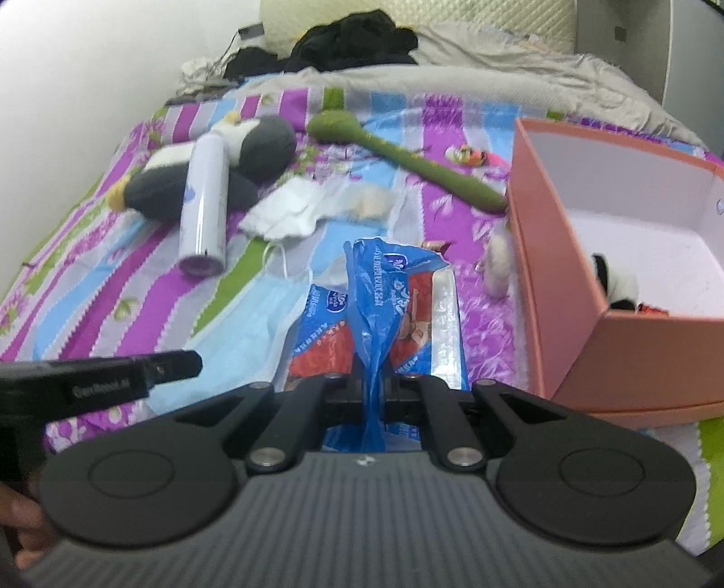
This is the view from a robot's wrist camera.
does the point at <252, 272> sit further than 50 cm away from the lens no
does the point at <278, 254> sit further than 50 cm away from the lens no
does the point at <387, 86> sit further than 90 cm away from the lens no
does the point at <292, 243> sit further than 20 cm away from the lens yes
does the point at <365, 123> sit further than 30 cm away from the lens yes
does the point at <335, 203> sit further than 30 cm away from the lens yes
